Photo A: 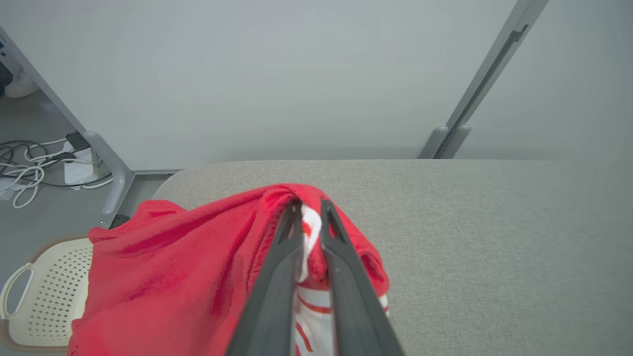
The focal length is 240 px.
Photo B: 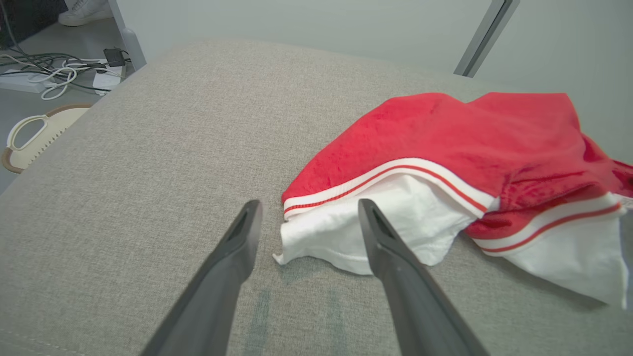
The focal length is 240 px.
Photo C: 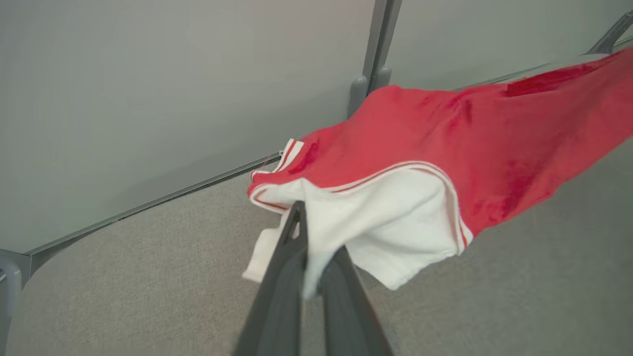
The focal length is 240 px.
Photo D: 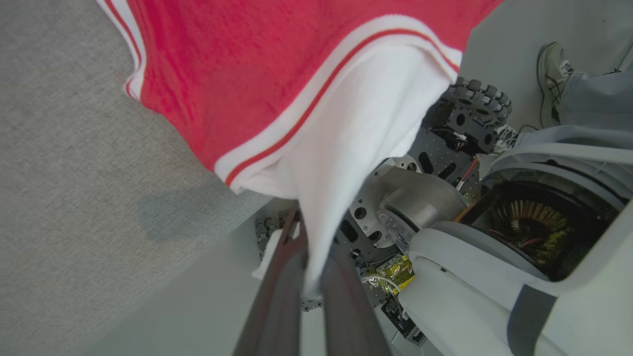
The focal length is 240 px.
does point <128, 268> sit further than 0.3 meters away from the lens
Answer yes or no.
No.

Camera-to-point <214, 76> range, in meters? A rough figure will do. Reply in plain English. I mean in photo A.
By my estimate, point <214, 76> is 0.51 meters from the camera.

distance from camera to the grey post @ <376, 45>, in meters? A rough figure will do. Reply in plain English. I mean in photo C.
The photo places the grey post @ <376, 45> at a depth of 0.49 meters.

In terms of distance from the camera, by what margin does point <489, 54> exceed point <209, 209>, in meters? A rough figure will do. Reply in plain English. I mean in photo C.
Taking point <209, 209> as the reference, point <489, 54> is farther away by 0.35 meters.

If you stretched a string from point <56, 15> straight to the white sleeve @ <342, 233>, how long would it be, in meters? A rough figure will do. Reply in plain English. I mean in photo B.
The estimated distance from the white sleeve @ <342, 233> to point <56, 15> is 2.03 meters.

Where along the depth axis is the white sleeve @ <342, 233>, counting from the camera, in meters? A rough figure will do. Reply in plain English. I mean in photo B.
Measured from the camera, the white sleeve @ <342, 233> is 0.15 meters away.

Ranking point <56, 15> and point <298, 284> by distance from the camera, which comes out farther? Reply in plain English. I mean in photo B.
Given point <56, 15> and point <298, 284>, the farther one from the lens is point <56, 15>.

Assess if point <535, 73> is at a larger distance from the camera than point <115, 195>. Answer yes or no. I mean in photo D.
Yes.

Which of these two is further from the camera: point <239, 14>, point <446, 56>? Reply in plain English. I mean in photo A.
Comparing how far point <239, 14> and point <446, 56> are from the camera, the farther is point <446, 56>.

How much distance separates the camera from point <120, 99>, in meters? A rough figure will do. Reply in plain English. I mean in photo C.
In camera coordinates, point <120, 99> has a depth of 0.37 meters.

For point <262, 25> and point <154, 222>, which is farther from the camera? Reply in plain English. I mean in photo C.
Looking at point <262, 25> and point <154, 222>, the one further back is point <262, 25>.

